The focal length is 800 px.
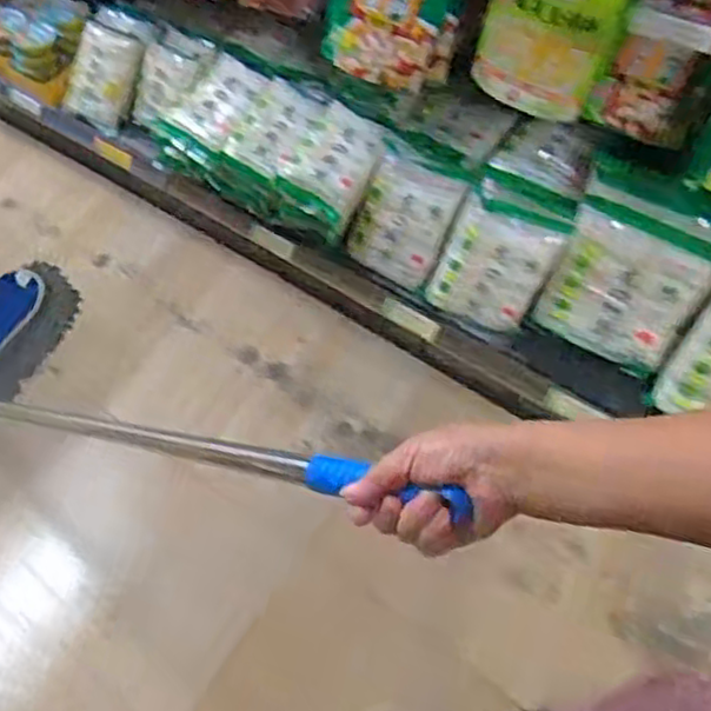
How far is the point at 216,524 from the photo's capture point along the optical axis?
4.881 ft

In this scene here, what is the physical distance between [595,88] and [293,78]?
0.622 m

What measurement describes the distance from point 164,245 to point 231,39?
1.588 feet

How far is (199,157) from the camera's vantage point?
1.541 metres

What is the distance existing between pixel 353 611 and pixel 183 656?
0.301 metres

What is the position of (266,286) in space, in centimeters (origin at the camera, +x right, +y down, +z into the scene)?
(-19.9, -15.5, 173.3)

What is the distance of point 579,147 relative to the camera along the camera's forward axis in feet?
4.816

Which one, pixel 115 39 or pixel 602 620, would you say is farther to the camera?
pixel 115 39

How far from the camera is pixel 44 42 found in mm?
1757

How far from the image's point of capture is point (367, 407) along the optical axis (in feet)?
5.367

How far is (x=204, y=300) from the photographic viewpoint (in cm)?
170.2

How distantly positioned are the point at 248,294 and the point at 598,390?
72.1cm

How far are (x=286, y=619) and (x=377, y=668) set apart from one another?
17.0cm

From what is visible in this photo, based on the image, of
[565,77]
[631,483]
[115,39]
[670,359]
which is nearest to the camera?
[631,483]

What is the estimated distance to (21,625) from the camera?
1.368 meters

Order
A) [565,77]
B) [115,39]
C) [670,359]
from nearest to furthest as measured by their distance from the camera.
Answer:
[565,77] < [670,359] < [115,39]

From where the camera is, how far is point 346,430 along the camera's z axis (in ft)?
5.309

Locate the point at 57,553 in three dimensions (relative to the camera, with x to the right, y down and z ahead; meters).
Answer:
(-0.535, 0.347, 1.433)

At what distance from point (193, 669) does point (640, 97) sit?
117.9 cm

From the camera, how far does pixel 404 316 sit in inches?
61.93

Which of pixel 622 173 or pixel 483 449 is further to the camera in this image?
pixel 622 173

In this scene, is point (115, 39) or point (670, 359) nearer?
point (670, 359)

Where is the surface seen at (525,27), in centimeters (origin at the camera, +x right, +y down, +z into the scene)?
(26.5, -51.5, 121.8)
